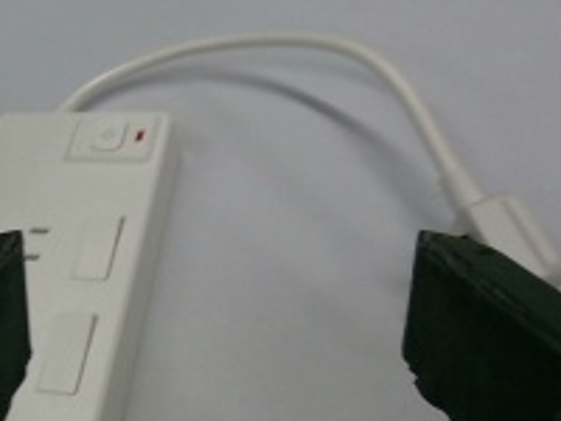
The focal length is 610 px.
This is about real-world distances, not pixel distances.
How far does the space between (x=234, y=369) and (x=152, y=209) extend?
0.07 metres

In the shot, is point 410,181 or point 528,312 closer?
point 528,312

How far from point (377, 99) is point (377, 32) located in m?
0.05

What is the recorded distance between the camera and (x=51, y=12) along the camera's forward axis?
0.37 meters

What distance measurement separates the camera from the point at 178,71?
325 millimetres

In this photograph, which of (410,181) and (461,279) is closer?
(461,279)

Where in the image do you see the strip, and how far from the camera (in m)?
(68, 301), 0.206 m

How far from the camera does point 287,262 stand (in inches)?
9.66

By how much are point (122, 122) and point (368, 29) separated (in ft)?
0.49

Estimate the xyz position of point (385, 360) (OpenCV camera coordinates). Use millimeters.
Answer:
(35, 52, 219)

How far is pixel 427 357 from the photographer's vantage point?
9.9 centimetres

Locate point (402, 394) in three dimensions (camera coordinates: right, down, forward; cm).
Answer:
(3.9, 6.1, 21.1)

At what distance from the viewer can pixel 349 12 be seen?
35.0cm

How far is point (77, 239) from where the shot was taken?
22.4 centimetres

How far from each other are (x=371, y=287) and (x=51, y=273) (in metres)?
0.12

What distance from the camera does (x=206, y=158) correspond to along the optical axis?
284 millimetres

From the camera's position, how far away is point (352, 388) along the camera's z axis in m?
0.21

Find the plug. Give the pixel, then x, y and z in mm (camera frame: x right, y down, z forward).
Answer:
(506, 231), at (70, 7, 209)

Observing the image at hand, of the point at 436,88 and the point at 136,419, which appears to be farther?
the point at 436,88
